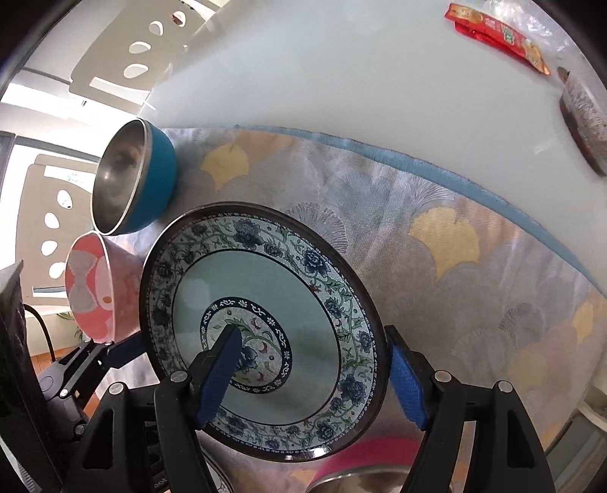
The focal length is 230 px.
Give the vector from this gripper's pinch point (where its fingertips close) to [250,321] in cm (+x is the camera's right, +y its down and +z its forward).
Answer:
(-3.2, -0.3, 0.3)

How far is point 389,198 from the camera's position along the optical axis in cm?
16.1

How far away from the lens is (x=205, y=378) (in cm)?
7.8

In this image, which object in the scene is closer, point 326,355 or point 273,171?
point 326,355

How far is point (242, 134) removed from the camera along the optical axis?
0.645 ft

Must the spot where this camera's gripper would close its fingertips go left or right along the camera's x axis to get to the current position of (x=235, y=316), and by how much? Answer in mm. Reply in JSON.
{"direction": "left", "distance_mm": 43}

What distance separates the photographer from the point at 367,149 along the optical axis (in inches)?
6.48

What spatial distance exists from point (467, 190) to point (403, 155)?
0.191 ft

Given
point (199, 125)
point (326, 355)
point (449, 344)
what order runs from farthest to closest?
point (199, 125)
point (449, 344)
point (326, 355)

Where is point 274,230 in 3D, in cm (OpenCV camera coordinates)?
(-1.5, -1.7, 11.3)

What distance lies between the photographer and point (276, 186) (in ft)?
0.601

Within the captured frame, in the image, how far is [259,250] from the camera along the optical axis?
0.393 feet

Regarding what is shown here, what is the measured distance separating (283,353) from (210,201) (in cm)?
15.3

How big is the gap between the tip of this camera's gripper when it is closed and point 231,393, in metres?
0.076

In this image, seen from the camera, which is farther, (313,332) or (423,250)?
(423,250)

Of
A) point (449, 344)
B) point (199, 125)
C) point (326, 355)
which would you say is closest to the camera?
point (326, 355)

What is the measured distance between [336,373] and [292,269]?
6.2 centimetres

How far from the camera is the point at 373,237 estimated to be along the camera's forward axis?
0.165m

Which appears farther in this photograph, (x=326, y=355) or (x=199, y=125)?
(x=199, y=125)

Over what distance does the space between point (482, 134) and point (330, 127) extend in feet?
0.445

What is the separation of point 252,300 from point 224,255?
3.0 centimetres

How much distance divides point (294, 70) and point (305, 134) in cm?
8.7

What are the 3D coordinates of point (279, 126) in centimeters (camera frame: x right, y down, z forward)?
(-2.3, -12.5, 18.6)

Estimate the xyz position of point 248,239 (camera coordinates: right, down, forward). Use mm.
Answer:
(-29, -13, 120)

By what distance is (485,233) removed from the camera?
0.140 meters

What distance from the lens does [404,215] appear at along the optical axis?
158 millimetres

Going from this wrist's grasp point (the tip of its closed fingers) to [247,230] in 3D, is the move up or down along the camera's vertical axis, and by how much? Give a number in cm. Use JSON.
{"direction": "up", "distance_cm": 5.4}
